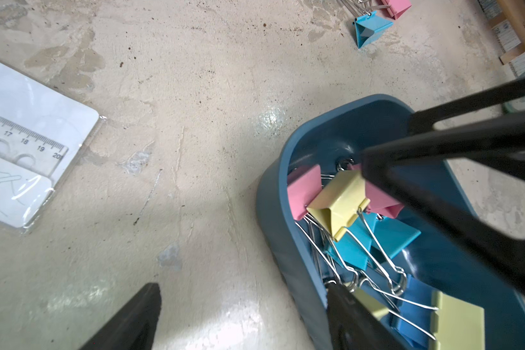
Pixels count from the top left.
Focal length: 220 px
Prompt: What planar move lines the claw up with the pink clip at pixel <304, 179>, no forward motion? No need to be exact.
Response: Right 45 mm, up 4 mm

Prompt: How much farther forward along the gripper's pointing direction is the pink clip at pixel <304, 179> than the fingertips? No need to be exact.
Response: About 92 mm

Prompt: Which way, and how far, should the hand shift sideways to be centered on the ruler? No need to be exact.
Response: Left 144 mm

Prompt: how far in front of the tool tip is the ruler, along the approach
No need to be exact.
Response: About 59 mm

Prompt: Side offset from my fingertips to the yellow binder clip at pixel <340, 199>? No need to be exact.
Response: Right 69 mm

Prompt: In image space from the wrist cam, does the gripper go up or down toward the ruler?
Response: Up

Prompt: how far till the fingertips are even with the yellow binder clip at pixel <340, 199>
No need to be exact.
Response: About 76 mm

